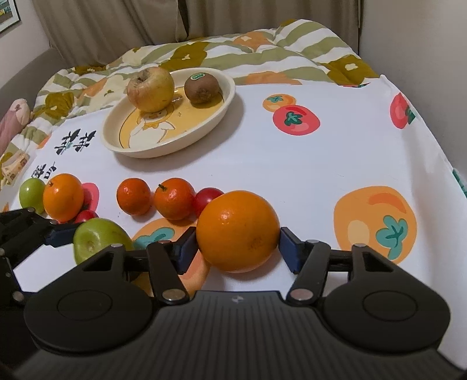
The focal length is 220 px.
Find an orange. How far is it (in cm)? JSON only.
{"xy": [237, 227], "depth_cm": 11.7}
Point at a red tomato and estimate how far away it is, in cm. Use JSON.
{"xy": [292, 119], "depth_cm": 25.7}
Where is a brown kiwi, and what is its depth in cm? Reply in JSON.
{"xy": [201, 86], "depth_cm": 26.7}
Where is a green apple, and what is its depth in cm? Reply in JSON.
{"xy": [96, 234], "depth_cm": 13.3}
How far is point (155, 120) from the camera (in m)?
0.290
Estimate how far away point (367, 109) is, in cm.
25.1
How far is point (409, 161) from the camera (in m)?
0.179
